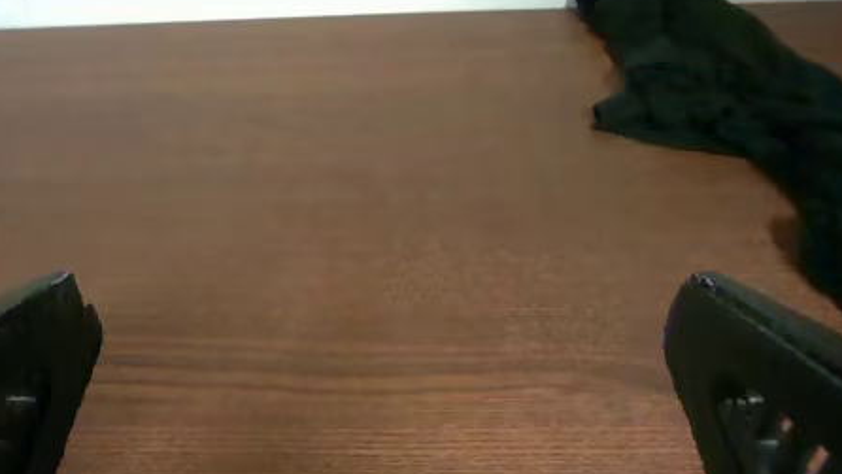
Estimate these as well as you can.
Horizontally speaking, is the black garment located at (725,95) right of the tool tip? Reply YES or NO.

YES

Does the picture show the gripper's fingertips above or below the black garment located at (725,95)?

below

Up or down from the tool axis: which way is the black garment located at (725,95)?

down

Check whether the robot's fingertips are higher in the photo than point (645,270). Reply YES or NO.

NO

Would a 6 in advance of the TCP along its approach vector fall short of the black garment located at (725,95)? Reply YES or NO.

YES

